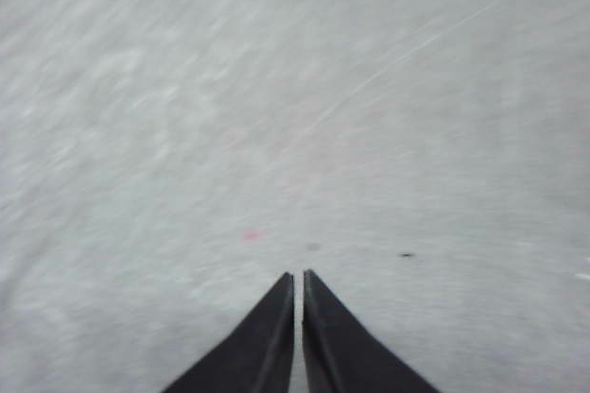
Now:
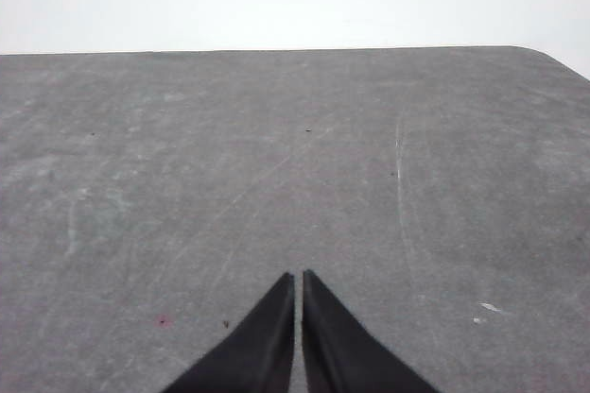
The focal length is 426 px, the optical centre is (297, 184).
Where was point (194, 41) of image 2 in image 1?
out of view
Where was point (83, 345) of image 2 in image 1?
[175, 251]
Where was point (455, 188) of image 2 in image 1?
[576, 123]
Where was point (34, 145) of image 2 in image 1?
[122, 39]
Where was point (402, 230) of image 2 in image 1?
[507, 167]
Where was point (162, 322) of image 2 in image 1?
[248, 238]
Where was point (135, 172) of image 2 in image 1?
[220, 77]
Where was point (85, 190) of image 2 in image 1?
[172, 93]
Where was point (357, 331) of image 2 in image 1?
on the gripper
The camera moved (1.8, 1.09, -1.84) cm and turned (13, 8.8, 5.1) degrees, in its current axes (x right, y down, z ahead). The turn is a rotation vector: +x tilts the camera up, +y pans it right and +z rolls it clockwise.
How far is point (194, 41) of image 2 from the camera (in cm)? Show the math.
Match in image 1: out of view, so can't triangulate
Depth: about 68.0 cm
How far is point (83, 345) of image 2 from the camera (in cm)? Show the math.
Match in image 1: (175, 251)
Lens distortion: small
Corrected for the turn = (175, 251) rotated by (-13, -8.8, -5.1) degrees = (101, 379)
Parallax in y = 379 - 345 = 34 px
Pixels from centre = 379 - 184 = 195 px
Depth = (focal length * move down - pixels from centre * move ahead) / parallax = (426 * 1.09 - 195 * (-1.84)) / 34 = (464.34 - (-358.8)) / 34 = 823.14 / 34 = 24.2 cm
